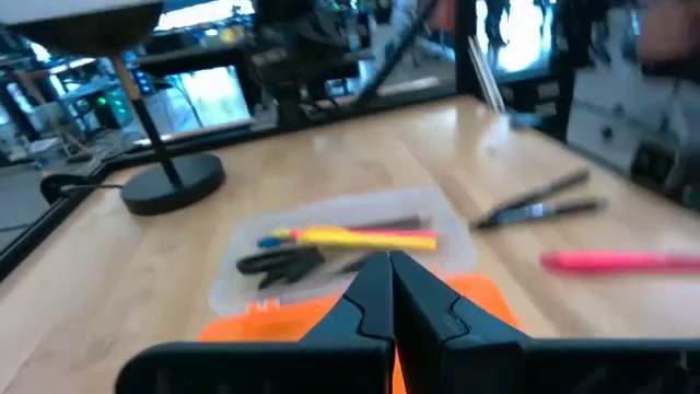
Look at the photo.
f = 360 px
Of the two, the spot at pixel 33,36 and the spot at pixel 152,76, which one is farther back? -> the spot at pixel 152,76
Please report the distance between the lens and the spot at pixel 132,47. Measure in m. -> 0.441 m
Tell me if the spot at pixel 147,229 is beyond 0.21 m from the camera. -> yes
